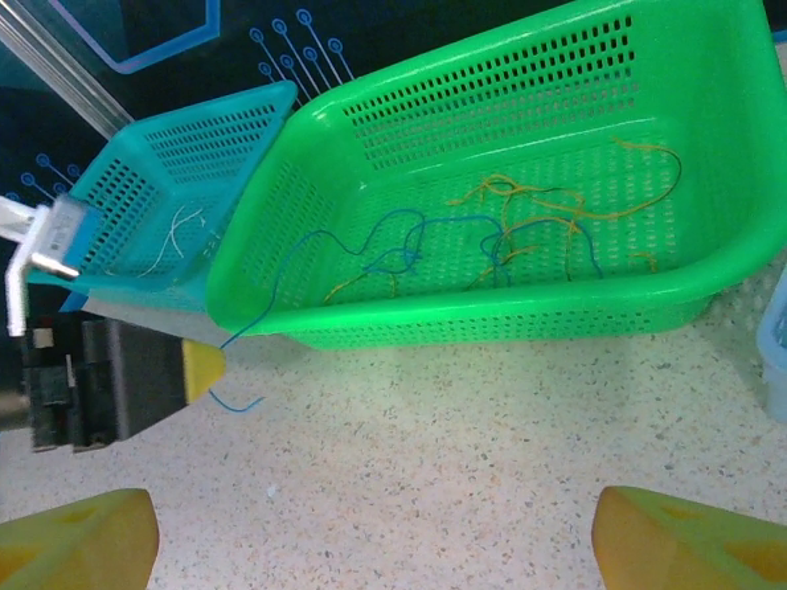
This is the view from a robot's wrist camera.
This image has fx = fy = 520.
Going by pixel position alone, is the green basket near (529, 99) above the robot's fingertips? yes
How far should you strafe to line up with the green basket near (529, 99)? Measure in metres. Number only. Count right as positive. 0.132
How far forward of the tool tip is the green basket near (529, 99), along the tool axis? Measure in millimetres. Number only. 395
